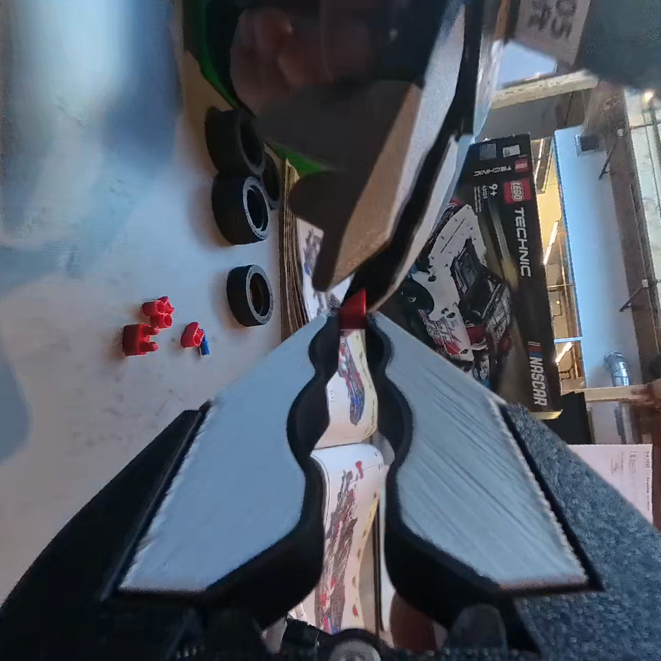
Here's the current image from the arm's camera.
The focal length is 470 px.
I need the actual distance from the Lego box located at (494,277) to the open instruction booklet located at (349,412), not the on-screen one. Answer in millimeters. 396 millimetres.
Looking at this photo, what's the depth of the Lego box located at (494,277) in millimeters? 722 millimetres.
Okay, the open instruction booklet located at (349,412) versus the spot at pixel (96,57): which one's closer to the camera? The spot at pixel (96,57).
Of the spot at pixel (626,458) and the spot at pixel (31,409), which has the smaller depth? The spot at pixel (31,409).
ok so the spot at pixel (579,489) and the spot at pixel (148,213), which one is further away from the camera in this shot The spot at pixel (148,213).
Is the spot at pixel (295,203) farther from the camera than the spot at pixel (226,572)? Yes.
